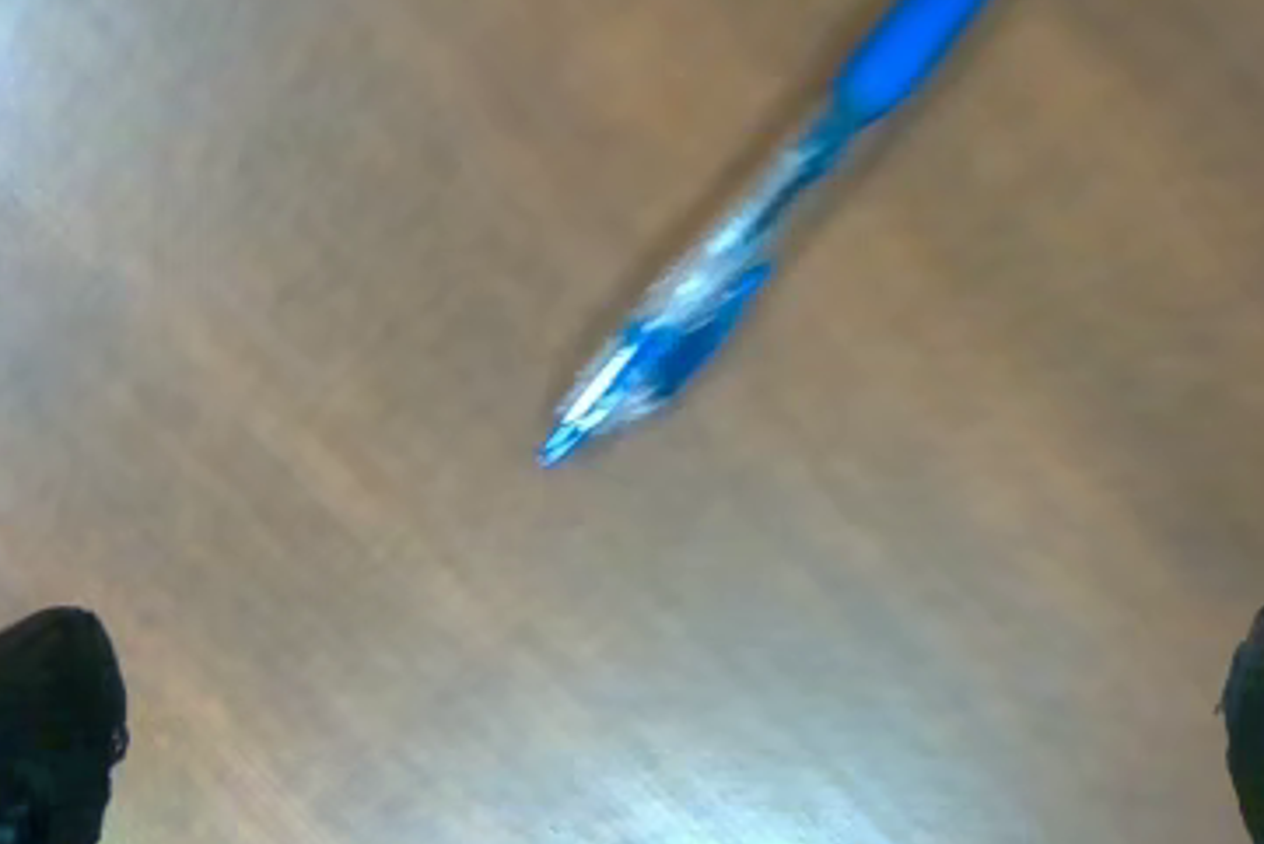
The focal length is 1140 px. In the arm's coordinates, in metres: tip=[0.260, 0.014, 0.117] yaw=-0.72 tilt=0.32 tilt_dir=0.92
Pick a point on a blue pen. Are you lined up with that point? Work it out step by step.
Blue pen: pixel (691, 309)
Spot straight below the gripper: (698, 349)
Offset right in the picture ≈ -0.002 m
Offset up in the picture ≈ 0.008 m
Picture right, in the arm's axes = (cos(yaw), sin(yaw)) = (cos(-0.72), sin(-0.72)) = (0.752, -0.659)
Picture up, in the arm's axes = (-sin(yaw), cos(yaw)) = (0.659, 0.752)
Move = offset right × picture right + offset up × picture up = -0.002 × (0.752, -0.659) + 0.008 × (0.659, 0.752) = (0.004, 0.007) m
Goal = tip + move = (0.260, 0.014) + (0.004, 0.007) = (0.264, 0.021) m
Length of the move = √(0.004² + 0.007²) = 0.008 m
Lined up (within 0.02 m)? 0.008 < 0.02, so yes
